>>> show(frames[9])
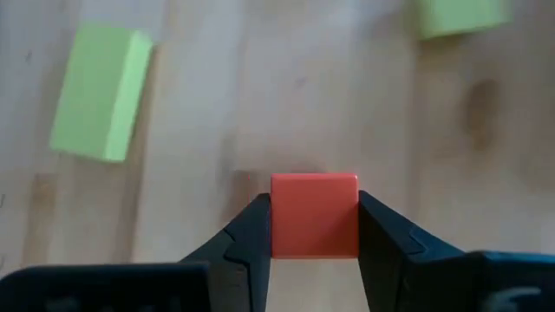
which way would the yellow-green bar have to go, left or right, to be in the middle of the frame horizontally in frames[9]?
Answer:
right
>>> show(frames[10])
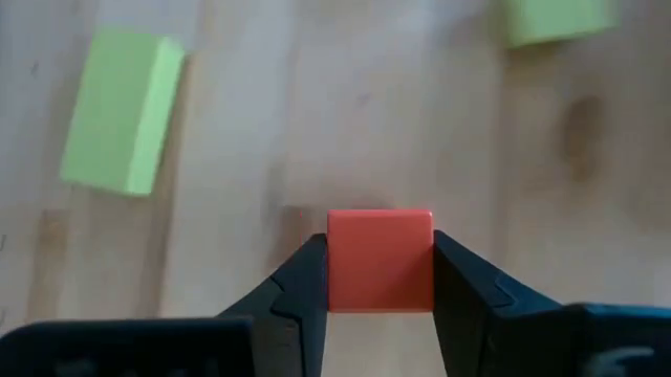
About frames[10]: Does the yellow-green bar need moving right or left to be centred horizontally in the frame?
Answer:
right
